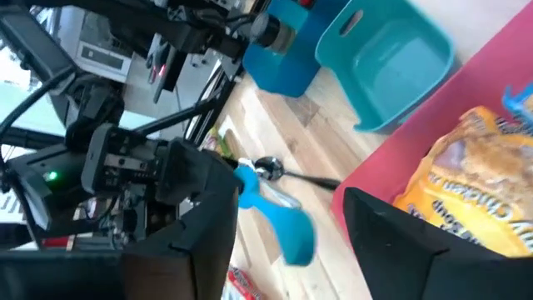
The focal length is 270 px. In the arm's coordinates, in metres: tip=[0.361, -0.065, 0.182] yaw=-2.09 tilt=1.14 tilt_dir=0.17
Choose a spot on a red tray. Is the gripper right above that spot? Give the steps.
Red tray: pixel (498, 67)
Going straight down, the gripper lands at: (477, 233)
Offset right in the image ≈ 0.056 m
Offset up in the image ≈ 0.101 m
Image right, in the arm's axes = (cos(yaw), sin(yaw)) = (cos(-2.09), sin(-2.09)) = (-0.496, -0.868)
Image up, in the arm's axes = (-sin(yaw), cos(yaw)) = (0.868, -0.496)
Move = offset right * image right + offset up * image up = 0.056 * (-0.496, -0.868) + 0.101 * (0.868, -0.496) = (0.060, -0.099) m
Target = tip + move = (0.361, -0.065) + (0.060, -0.099) = (0.421, -0.164) m
Distance to move = sqrt(0.060^2 + (-0.099)^2) = 0.116 m
Lined up (within 0.02 m)? 0.116 >= 0.02, so no
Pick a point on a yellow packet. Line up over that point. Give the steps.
Yellow packet: pixel (469, 192)
Going straight down, the gripper lands at: (477, 233)
Offset right in the image ≈ 0.016 m, after correcting for the viewing angle (in raw pixels, the point is left of the landing spot)
Offset up in the image ≈ 0.023 m
Image right, in the arm's axes = (cos(yaw), sin(yaw)) = (cos(-2.09), sin(-2.09)) = (-0.496, -0.868)
Image up, in the arm's axes = (-sin(yaw), cos(yaw)) = (0.868, -0.496)
Move = offset right * image right + offset up * image up = 0.016 * (-0.496, -0.868) + 0.023 * (0.868, -0.496) = (0.012, -0.025) m
Target = tip + move = (0.361, -0.065) + (0.012, -0.025) = (0.373, -0.090) m
Distance to move = sqrt(0.012^2 + (-0.025)^2) = 0.028 m
Lined up to begin with (within 0.02 m)? 0.028 >= 0.02, so no
